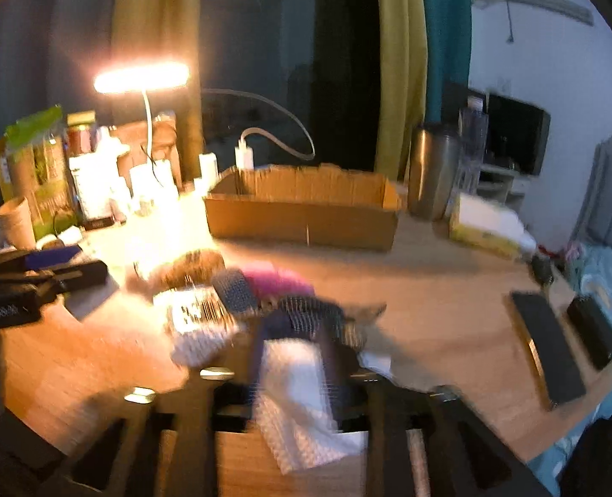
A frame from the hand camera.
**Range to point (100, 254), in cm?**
It's about 31.6 centimetres away.

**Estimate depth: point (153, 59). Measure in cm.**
46.1 centimetres or so.

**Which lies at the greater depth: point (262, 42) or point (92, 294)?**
Point (262, 42).

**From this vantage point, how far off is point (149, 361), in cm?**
Looks like 18.8 centimetres.

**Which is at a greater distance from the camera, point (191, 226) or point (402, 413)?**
Farther: point (191, 226)

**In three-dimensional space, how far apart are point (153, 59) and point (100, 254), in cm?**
The distance is about 53.1 centimetres.

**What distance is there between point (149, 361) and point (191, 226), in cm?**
Estimated: 25.1 centimetres.

